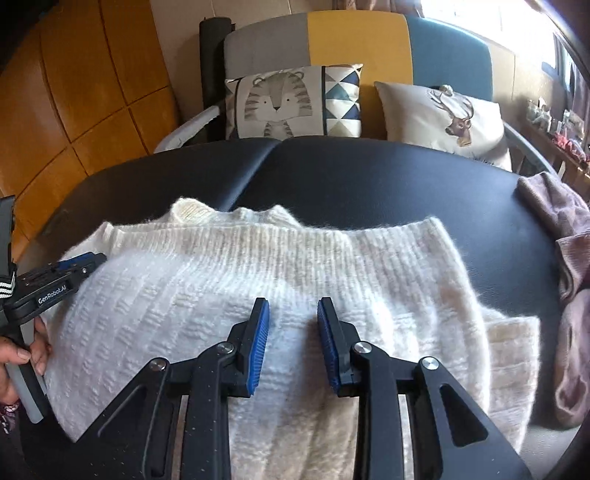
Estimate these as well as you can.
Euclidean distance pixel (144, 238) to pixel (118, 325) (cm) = 10.3
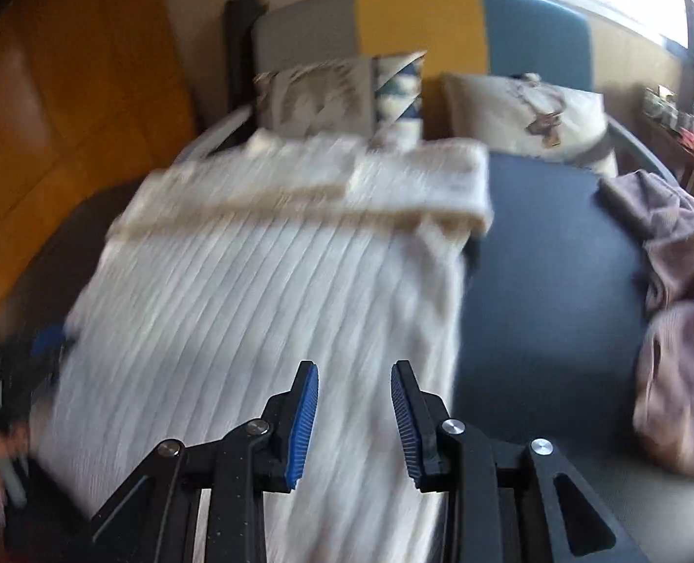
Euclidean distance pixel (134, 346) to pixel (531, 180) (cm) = 46.8
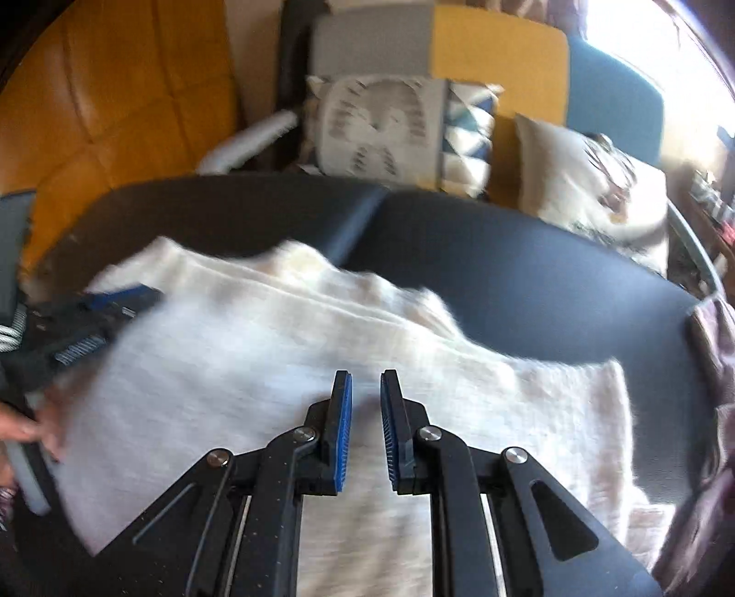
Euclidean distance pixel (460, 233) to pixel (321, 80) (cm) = 69.7
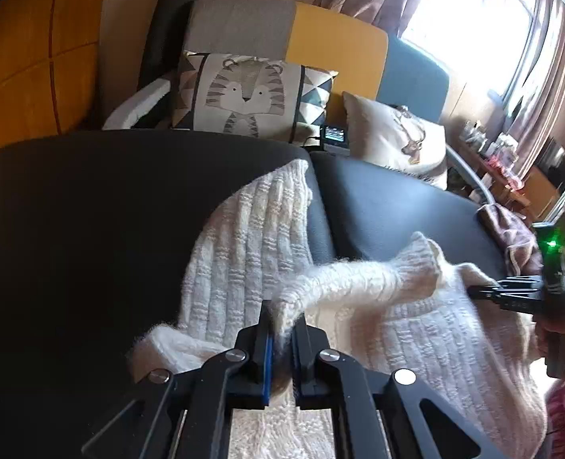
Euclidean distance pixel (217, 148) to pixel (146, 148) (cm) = 11.6
